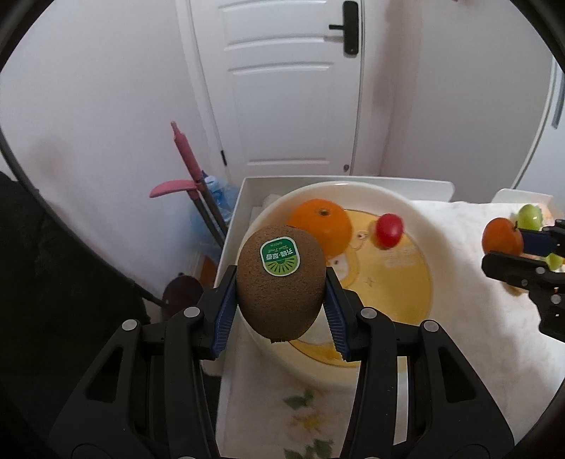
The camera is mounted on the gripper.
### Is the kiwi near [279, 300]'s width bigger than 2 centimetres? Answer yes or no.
Yes.

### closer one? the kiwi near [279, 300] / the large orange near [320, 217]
The kiwi.

